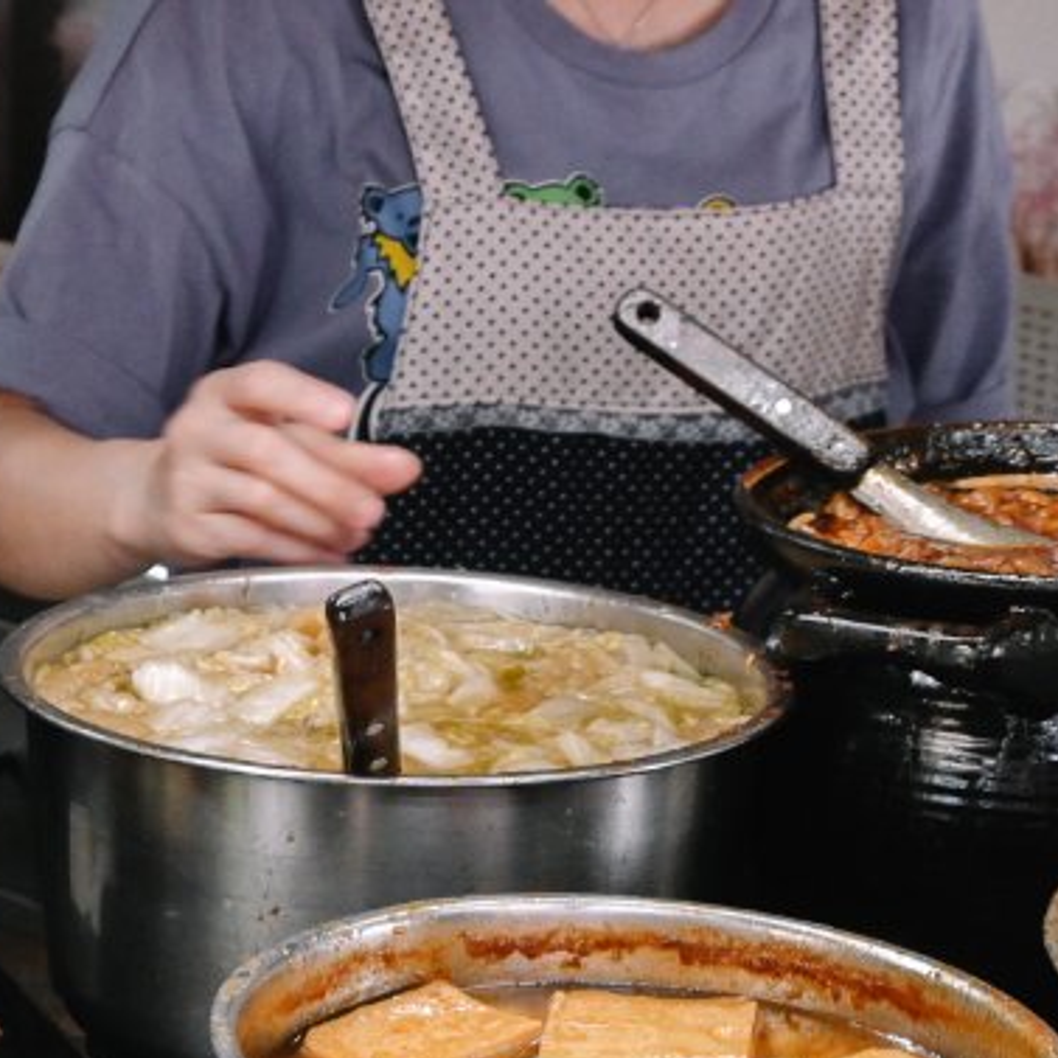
Q: How much length does the pot of boiled cabbage at (307, 837) have?
A) 0.16 m
B) 0.33 m
A: B
Q: Can you tell how far the black clay pot at (1048, 700) is from the camera?
A) 3.70 m
B) 1.81 m
A: B
Q: Let me know the depth of the pot of boiled cabbage at (307, 837).
A) 0.92 m
B) 0.47 m
C) 1.80 m
A: C
